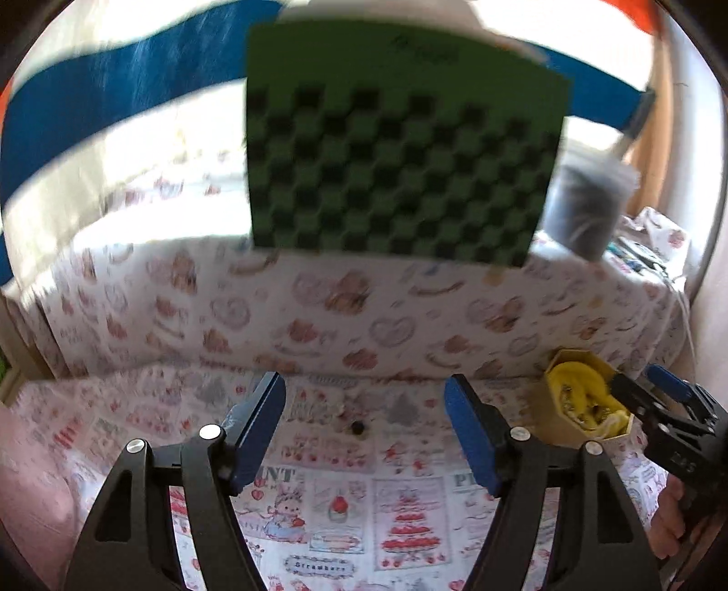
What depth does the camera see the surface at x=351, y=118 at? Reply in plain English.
Around 10.8 cm.
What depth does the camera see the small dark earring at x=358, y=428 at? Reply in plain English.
Around 20.9 cm.
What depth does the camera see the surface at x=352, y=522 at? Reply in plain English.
Around 14.6 cm.
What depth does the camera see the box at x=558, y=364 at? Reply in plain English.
Around 24.2 cm.
